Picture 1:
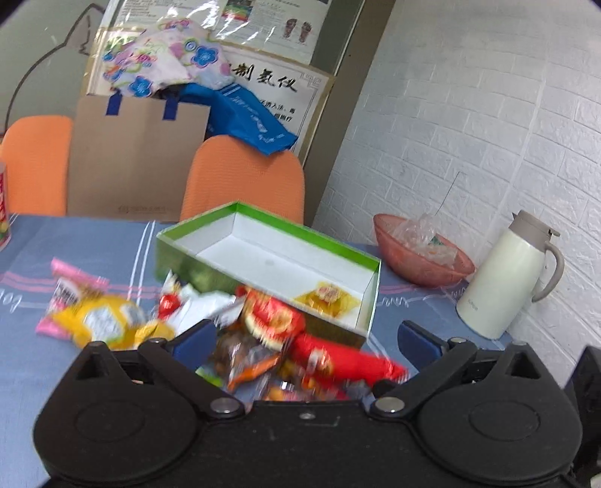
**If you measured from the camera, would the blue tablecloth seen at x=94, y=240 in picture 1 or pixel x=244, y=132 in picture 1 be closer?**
the blue tablecloth seen at x=94, y=240 in picture 1

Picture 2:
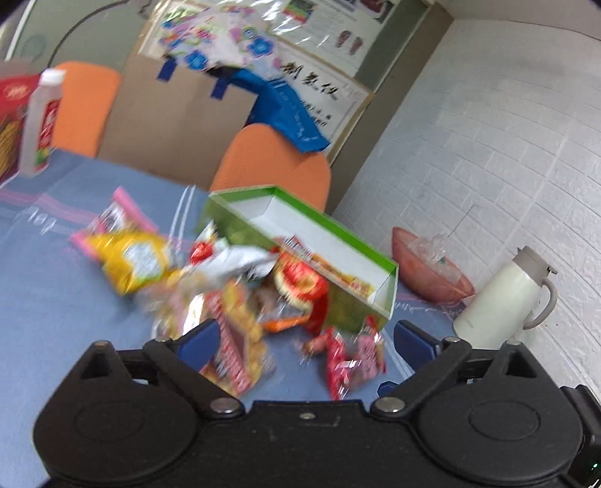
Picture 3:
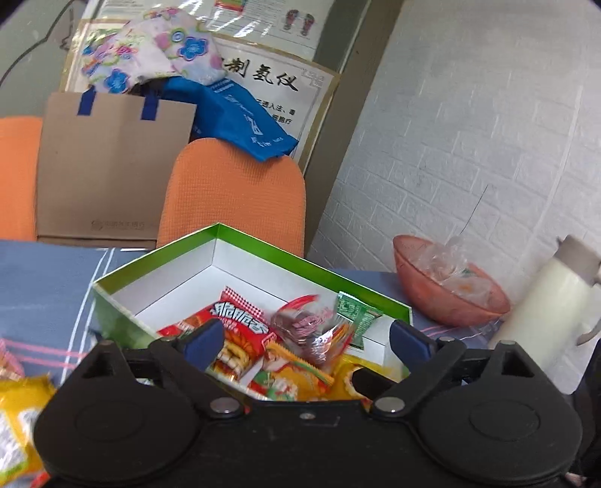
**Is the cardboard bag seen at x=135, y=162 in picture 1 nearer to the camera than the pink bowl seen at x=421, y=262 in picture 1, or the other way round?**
the pink bowl

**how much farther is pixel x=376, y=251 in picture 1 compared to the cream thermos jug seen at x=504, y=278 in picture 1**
23.3 centimetres

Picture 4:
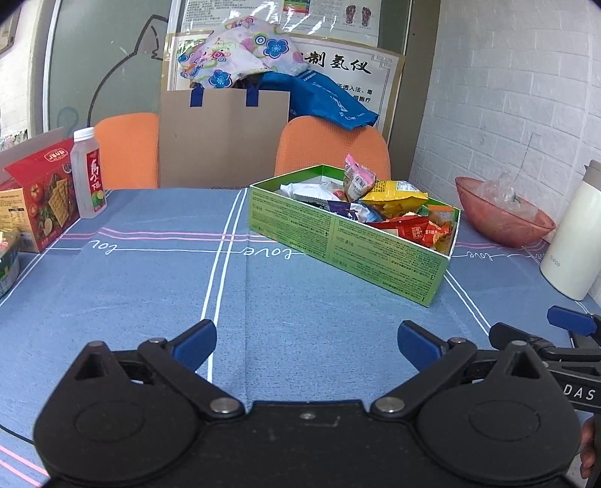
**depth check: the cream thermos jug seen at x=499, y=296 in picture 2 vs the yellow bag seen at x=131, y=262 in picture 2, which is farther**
the cream thermos jug

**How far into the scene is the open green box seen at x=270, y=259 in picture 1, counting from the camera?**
47.4 centimetres

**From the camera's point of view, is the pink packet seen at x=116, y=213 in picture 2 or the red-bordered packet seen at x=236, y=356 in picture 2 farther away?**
the pink packet

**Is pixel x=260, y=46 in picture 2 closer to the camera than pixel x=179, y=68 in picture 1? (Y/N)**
N

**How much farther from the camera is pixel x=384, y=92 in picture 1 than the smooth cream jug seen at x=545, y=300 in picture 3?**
56.8 centimetres

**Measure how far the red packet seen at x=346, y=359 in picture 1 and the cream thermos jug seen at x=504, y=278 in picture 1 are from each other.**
39.2 centimetres

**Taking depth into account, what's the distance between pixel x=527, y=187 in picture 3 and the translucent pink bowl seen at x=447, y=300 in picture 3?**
33.2 centimetres

